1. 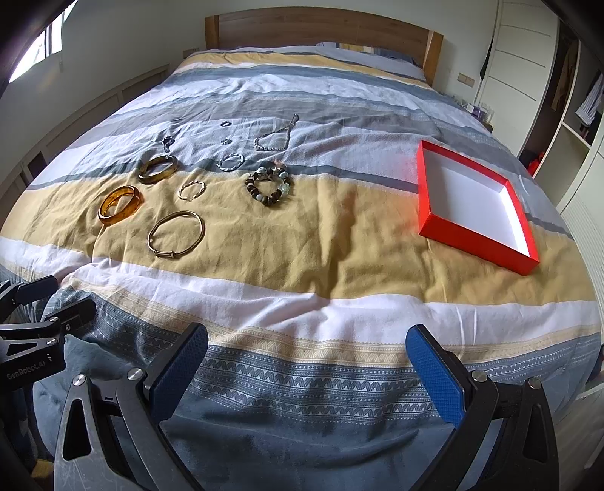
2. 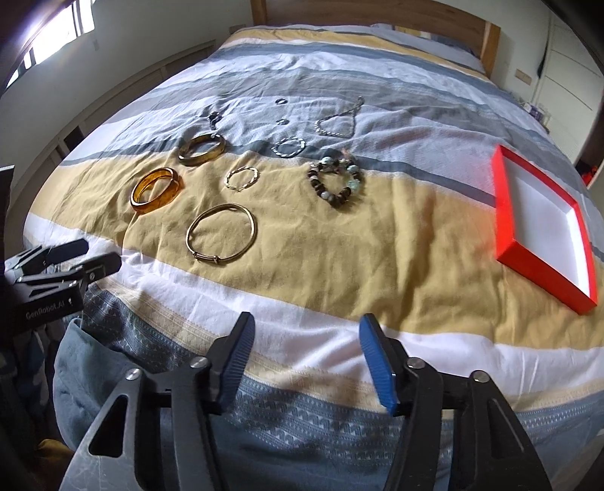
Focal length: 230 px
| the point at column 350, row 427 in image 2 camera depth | 12 cm |
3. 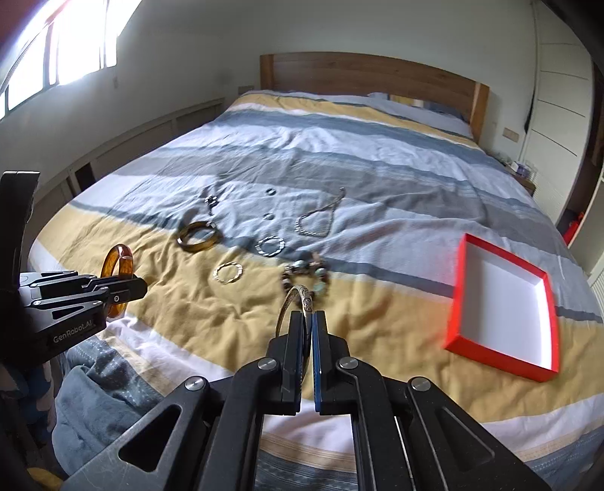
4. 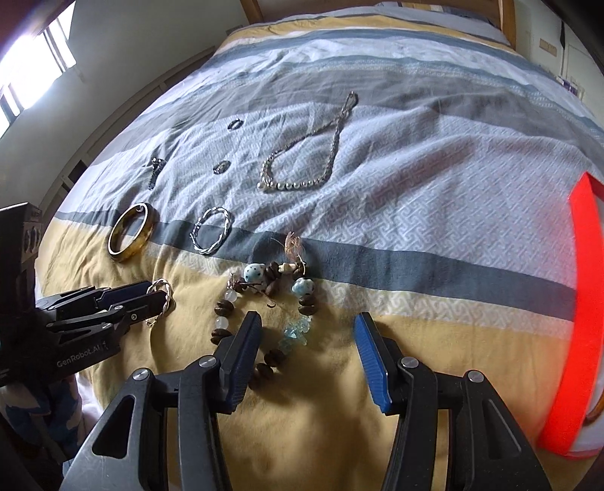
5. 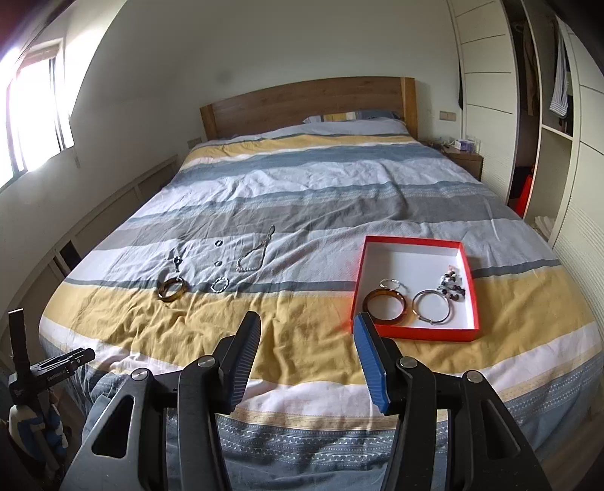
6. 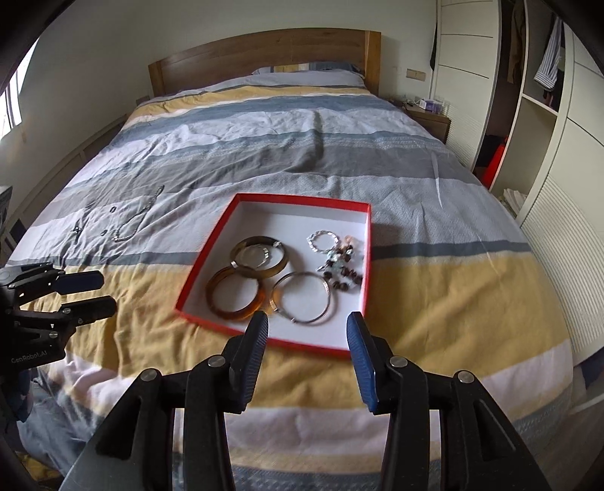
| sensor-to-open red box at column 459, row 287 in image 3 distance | 26 cm |
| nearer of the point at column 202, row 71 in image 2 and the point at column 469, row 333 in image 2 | The point at column 469, row 333 in image 2 |
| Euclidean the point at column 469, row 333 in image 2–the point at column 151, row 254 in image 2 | 31 cm |
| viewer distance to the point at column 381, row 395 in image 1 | 16 cm |
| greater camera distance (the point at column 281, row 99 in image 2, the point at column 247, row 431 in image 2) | The point at column 281, row 99 in image 2 |
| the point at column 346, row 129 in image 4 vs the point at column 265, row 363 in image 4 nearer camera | The point at column 265, row 363 in image 4 |
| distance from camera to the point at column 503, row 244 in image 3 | 36 cm |
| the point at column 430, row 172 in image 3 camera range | 59 cm |
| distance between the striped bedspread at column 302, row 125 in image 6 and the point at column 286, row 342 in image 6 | 65 cm |
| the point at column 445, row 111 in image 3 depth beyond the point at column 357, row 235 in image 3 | 83 cm |
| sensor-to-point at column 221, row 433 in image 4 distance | 10 cm |
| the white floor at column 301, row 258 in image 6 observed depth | 31 cm |
